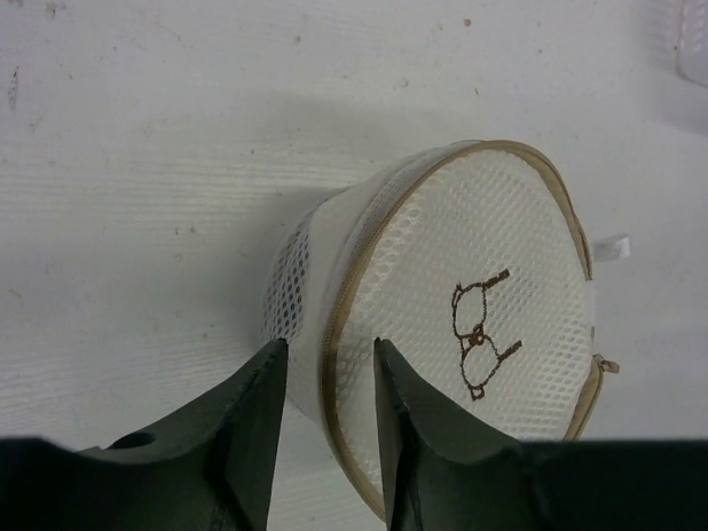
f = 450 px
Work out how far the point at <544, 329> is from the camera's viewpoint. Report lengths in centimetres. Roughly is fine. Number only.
21
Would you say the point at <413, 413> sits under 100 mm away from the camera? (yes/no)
Yes
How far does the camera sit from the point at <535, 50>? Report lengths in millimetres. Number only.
336
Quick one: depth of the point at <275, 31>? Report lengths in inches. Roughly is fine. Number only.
10
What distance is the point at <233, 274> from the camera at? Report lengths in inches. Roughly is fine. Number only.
10
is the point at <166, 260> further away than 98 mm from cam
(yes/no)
Yes
